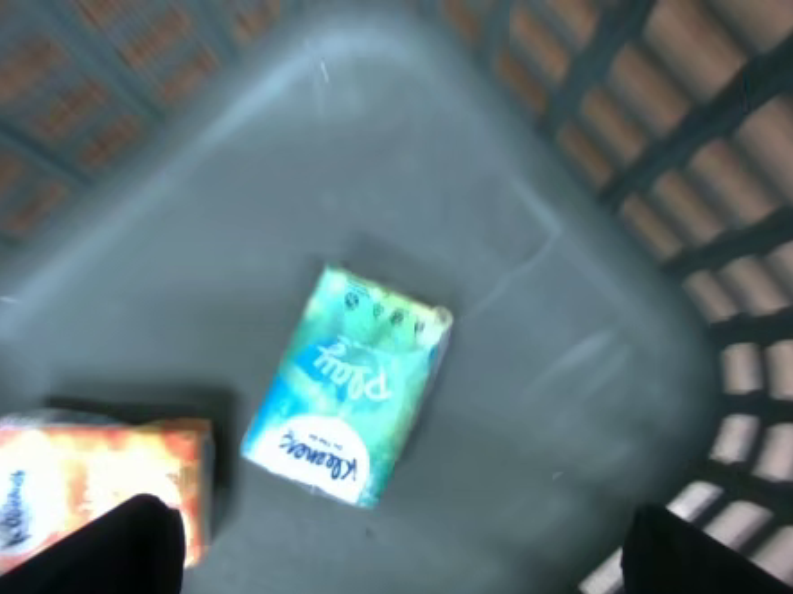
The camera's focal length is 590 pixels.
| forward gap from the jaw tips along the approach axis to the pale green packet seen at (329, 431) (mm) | 96 |
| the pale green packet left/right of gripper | left |
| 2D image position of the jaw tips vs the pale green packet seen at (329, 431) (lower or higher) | lower |
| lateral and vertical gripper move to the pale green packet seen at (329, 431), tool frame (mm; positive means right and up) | (-23, -51) |
